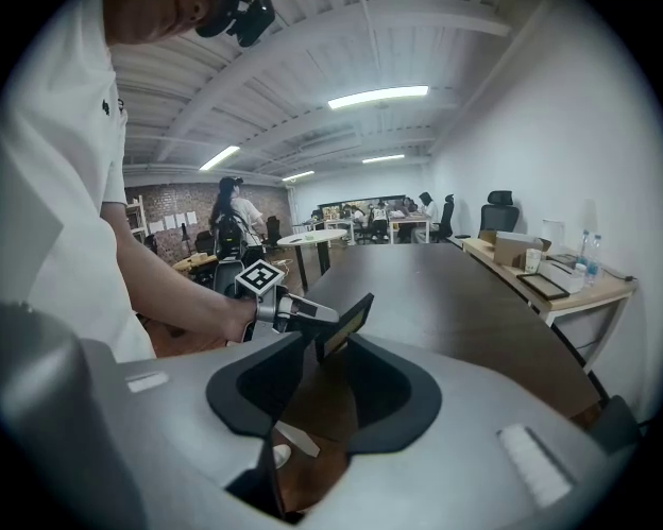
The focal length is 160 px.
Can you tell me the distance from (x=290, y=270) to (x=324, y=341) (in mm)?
2894

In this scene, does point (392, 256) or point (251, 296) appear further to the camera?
point (392, 256)

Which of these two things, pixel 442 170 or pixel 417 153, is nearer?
pixel 442 170

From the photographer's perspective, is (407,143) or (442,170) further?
(407,143)

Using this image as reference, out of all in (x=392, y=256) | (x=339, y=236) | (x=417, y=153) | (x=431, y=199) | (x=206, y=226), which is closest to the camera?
(x=392, y=256)

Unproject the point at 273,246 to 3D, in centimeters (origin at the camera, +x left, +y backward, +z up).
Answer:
(170.3, -452.9, 52.8)

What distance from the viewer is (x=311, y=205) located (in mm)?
5011

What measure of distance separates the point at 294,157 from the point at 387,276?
4035mm

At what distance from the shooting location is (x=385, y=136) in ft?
10.147

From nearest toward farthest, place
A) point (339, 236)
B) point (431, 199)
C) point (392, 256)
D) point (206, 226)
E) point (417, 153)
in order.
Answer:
point (392, 256)
point (339, 236)
point (431, 199)
point (206, 226)
point (417, 153)

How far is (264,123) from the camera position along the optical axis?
84.79 inches

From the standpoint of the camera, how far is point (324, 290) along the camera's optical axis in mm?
611

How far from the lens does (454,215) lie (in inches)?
108.22

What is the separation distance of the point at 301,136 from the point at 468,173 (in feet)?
10.905

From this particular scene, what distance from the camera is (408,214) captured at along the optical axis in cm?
274.7

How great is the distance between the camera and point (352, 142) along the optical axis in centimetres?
296.6

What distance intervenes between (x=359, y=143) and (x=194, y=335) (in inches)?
173.23

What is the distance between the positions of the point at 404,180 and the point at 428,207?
7.516 ft

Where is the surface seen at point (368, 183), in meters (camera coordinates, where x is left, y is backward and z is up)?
(-1.121, -4.481, 2.481)

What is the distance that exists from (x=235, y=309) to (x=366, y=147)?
189.83 inches

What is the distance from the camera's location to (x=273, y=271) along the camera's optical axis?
0.273 m

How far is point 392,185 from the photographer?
172.49 inches

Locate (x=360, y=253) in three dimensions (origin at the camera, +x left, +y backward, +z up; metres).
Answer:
(-0.187, -1.015, 0.075)
